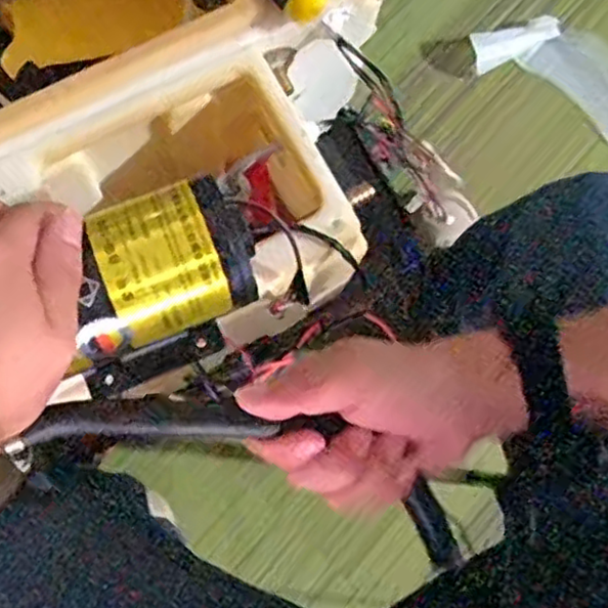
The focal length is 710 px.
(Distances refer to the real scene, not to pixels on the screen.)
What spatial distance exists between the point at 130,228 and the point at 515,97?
1067 millimetres

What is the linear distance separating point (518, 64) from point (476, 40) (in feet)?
0.311

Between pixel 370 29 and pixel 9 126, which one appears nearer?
pixel 9 126

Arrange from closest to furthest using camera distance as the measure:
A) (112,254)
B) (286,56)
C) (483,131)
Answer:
(112,254), (286,56), (483,131)

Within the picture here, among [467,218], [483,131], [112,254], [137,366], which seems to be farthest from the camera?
[483,131]

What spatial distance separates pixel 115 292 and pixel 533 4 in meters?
1.441

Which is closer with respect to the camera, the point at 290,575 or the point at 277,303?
the point at 277,303

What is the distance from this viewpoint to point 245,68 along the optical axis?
1.459 feet

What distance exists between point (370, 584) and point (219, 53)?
83.0 cm

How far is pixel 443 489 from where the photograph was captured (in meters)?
0.394

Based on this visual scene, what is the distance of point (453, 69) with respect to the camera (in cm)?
120.5

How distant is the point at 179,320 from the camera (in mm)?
355

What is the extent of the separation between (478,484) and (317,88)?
13.19 inches

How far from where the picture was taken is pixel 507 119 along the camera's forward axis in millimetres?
1318

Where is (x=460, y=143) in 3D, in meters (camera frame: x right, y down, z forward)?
(0.302, -0.313, 1.413)

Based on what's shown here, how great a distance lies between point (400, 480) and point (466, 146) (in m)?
1.154

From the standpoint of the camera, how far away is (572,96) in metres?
1.206

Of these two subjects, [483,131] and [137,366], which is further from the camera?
[483,131]

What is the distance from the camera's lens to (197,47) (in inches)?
17.05

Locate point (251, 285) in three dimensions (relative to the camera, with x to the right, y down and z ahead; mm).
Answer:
(-27, -10, 360)

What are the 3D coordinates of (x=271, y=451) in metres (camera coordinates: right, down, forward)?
(-0.017, 0.073, 0.356)

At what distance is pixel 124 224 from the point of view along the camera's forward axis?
0.347 m

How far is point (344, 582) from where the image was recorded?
1040 millimetres
